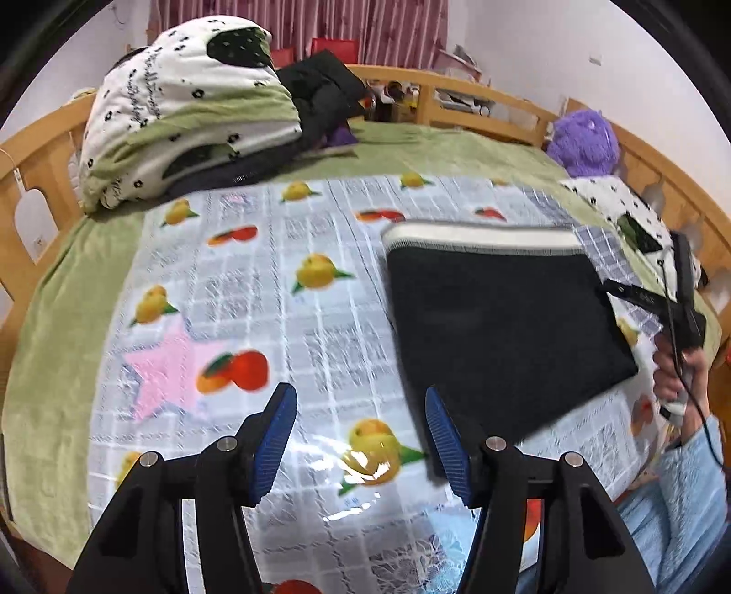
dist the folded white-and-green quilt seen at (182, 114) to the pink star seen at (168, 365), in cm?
50 cm
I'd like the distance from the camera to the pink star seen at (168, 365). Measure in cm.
26 cm
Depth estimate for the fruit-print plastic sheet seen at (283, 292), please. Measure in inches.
14 in
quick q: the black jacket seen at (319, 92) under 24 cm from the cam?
No
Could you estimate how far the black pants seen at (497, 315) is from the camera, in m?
0.29 m
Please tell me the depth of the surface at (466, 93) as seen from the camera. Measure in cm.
80 cm
